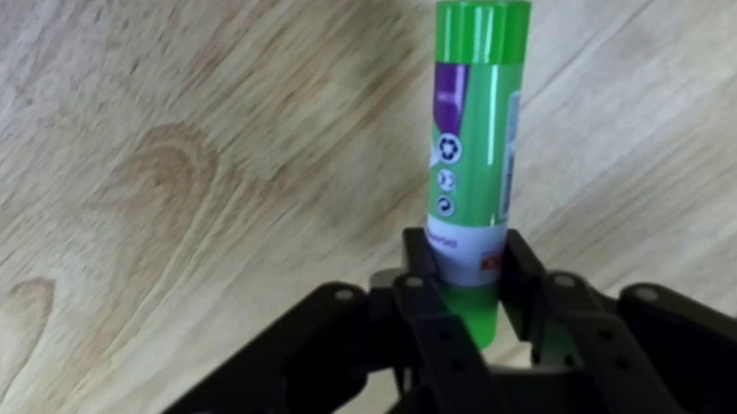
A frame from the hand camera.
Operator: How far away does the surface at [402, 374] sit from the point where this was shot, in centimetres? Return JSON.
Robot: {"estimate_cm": 11.3}
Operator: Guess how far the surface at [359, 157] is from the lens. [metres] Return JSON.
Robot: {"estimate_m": 0.197}
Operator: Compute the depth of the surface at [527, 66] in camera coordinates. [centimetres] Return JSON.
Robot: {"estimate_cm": 18.7}
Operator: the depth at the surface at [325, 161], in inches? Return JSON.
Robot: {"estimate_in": 7.7}
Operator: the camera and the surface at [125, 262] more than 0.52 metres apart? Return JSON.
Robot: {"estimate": false}
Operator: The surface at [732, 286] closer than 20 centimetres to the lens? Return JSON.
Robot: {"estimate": false}
